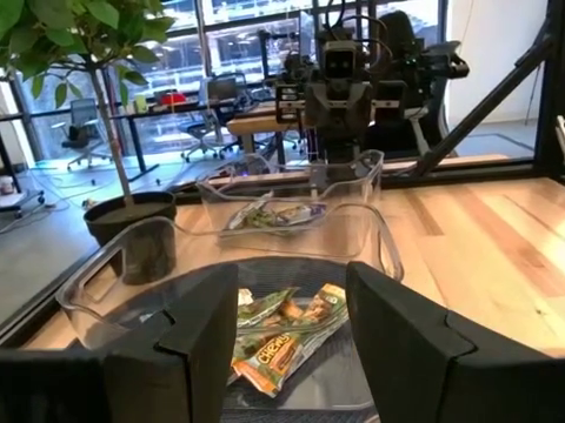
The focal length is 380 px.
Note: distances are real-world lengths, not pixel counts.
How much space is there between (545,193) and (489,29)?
3.875 meters

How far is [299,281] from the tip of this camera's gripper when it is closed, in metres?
0.343

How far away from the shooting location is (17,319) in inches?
16.56

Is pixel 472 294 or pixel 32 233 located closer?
pixel 472 294

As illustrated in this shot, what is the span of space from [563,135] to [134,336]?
78.9cm

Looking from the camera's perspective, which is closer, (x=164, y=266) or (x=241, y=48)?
(x=164, y=266)

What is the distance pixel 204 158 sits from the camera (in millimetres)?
4506

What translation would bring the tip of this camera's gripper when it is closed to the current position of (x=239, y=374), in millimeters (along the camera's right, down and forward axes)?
(-38, 110, 192)

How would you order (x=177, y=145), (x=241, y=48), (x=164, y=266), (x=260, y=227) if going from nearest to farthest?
(x=164, y=266) < (x=260, y=227) < (x=241, y=48) < (x=177, y=145)

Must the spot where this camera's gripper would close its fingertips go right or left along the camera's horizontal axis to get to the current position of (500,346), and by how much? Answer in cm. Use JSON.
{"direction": "right", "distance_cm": 3.2}

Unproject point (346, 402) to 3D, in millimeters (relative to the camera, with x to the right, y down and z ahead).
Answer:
(48, 144, 286)

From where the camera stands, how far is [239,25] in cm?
403.3

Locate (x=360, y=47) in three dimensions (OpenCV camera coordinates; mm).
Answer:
(112, -237, 558)

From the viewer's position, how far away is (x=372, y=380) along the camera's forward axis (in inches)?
3.45

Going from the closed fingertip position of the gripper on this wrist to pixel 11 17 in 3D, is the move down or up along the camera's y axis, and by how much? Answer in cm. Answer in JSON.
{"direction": "up", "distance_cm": 19.6}

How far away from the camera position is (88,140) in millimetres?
4716

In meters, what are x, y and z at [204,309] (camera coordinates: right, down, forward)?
(-0.016, 0.019, 0.074)

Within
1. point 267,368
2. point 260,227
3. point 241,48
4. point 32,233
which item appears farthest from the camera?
point 241,48

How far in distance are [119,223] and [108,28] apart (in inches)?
8.62

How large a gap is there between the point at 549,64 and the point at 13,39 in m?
0.763

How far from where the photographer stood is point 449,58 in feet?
5.760

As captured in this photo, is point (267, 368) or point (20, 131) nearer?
point (267, 368)

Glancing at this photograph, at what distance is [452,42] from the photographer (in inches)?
80.00

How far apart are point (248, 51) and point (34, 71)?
4.032m

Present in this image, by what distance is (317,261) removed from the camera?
50.0cm

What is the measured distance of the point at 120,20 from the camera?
1.336ft

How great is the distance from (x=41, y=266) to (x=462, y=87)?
4.054 metres
